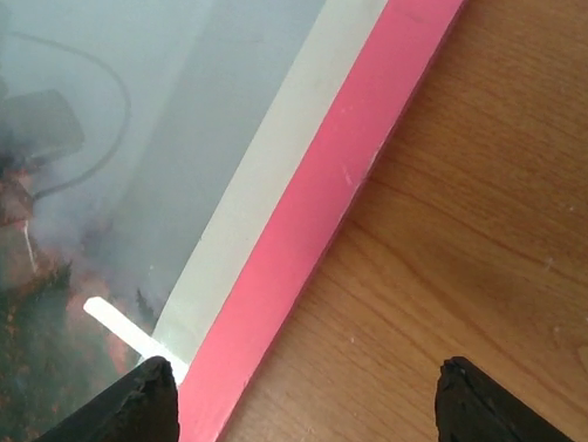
what is distance of the spot at (47, 185) to the camera
A rough figure will do. Spell it out.

Seven inches

Between the spot at (184, 290) and the spot at (47, 185), what's the distance? A rough figure will do. Spell it out.

Three inches

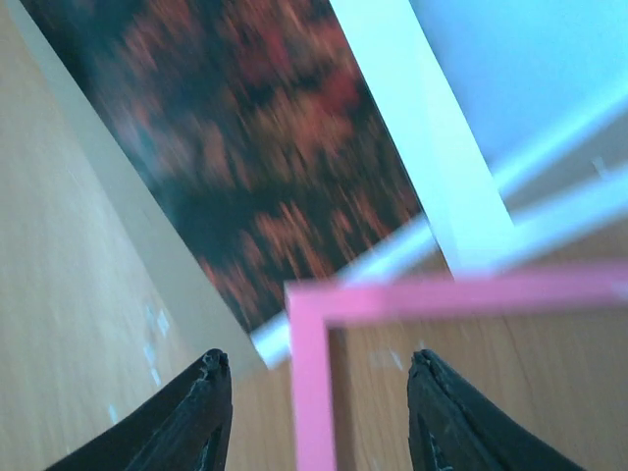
what is distance of the spot at (150, 35) to the camera
A rough figure will do. Spell it out.

Ten inches

Between the spot at (150, 35) and the spot at (265, 78), what's the distance? A rough figure will do. Spell it out.

Three inches

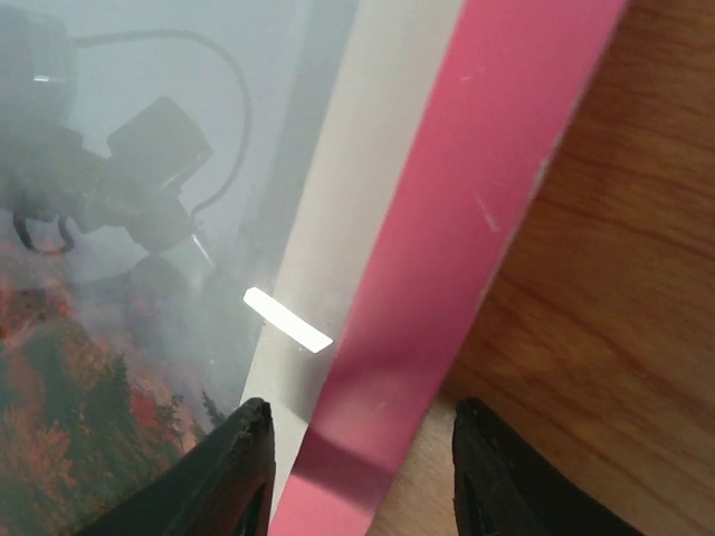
what is distance of the spot at (593, 165) to the camera
A rough figure will do. Spell it out.

Three inches

Between the spot at (19, 97) and the spot at (419, 70), what's the distance? A rough figure will do. Spell it out.

Five inches

